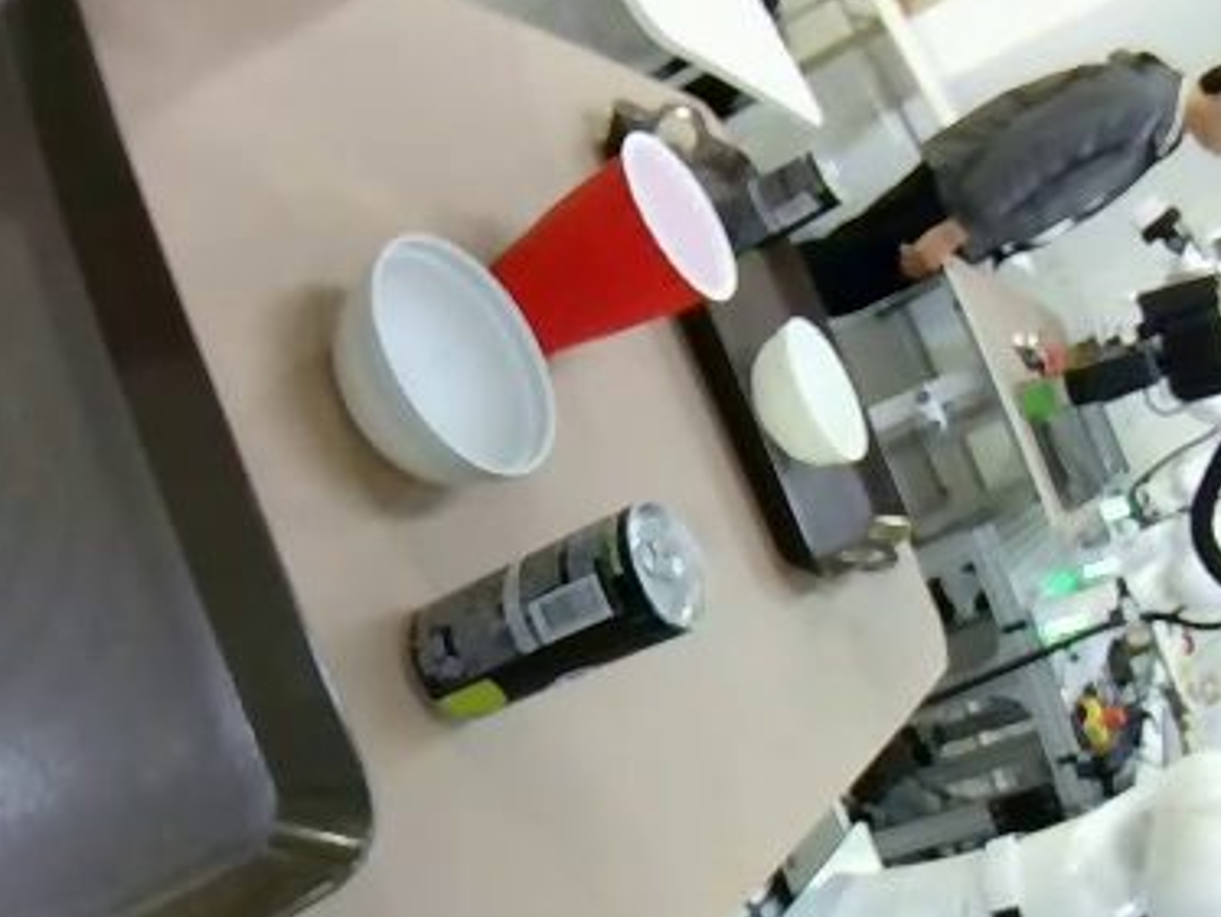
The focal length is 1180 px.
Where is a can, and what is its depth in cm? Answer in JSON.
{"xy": [608, 589], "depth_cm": 41.6}
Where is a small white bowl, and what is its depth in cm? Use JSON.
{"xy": [448, 334], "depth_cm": 53.6}
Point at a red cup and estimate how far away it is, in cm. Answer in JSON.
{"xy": [631, 246], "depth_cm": 54.8}
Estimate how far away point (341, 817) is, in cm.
40.2
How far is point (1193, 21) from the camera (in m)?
3.20
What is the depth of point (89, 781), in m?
0.35
